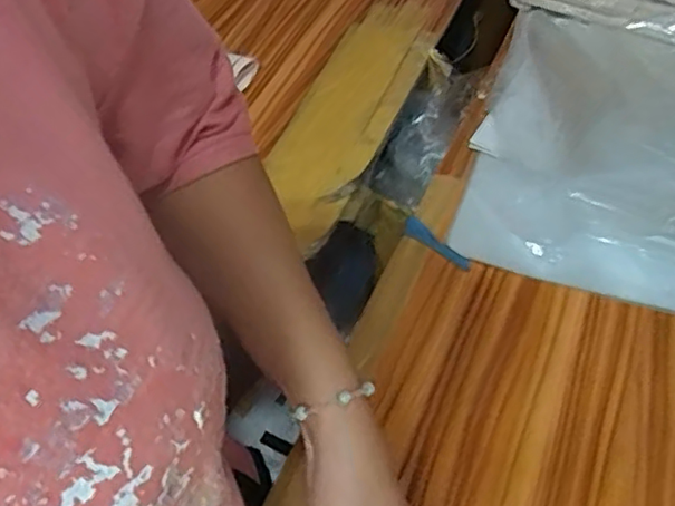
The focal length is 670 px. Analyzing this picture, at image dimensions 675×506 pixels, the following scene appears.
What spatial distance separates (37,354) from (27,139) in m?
0.06

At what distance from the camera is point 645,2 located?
72.3cm

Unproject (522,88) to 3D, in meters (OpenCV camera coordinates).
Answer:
(0.186, -0.165, 0.656)

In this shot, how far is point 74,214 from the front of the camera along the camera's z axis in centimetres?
18.7

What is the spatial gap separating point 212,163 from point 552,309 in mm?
296

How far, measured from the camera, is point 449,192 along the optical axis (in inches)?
24.63

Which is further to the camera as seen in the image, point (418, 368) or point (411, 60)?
point (411, 60)

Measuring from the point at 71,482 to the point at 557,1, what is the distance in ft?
2.52

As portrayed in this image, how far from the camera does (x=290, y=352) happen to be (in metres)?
0.37

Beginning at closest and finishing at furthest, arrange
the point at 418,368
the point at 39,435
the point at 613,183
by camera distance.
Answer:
1. the point at 39,435
2. the point at 418,368
3. the point at 613,183

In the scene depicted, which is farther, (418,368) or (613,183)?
(613,183)

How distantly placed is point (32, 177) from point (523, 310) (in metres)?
0.42

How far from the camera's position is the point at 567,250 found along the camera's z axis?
1.849 ft

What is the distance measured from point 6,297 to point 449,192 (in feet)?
1.62

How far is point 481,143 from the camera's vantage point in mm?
642

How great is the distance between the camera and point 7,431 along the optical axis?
175 millimetres

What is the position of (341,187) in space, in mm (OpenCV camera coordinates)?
(5, -62, 628)

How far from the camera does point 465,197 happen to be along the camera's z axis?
24.08 inches

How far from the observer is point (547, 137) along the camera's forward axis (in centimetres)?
61.8

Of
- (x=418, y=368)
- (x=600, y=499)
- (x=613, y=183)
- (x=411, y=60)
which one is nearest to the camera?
(x=600, y=499)

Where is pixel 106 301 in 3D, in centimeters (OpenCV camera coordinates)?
(-6.5, 1.3, 19.5)

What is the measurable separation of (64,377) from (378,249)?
1.694 ft

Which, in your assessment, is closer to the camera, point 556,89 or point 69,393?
point 69,393
